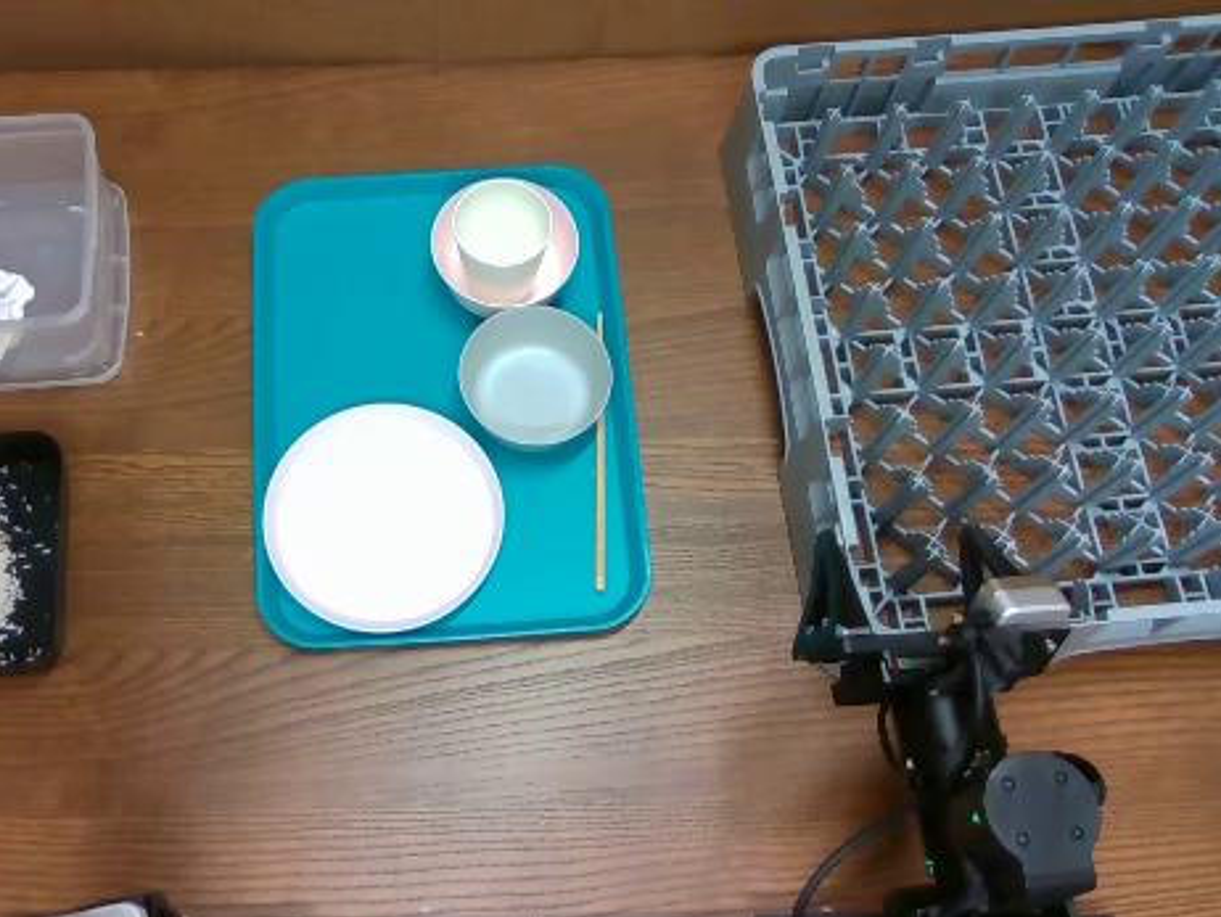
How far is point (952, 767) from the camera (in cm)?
66.7
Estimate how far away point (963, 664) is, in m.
0.684
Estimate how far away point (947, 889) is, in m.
0.706
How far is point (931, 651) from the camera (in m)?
0.684
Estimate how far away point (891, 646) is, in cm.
68.3
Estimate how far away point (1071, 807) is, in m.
0.587
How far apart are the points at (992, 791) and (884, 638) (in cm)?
11.4
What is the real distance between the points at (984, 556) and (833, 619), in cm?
12.4
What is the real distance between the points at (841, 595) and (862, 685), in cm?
5.2
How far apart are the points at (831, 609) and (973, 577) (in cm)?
12.1
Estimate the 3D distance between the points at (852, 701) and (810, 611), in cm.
5.8
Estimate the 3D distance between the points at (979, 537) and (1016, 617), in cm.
5.5
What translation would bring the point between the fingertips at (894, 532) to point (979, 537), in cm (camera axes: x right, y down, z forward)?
4.9, 0.3, -0.8
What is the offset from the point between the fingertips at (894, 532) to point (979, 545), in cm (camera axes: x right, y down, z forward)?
5.0, 0.8, -0.7
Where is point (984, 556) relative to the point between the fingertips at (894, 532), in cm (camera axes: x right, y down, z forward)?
5.1, 1.4, -1.2
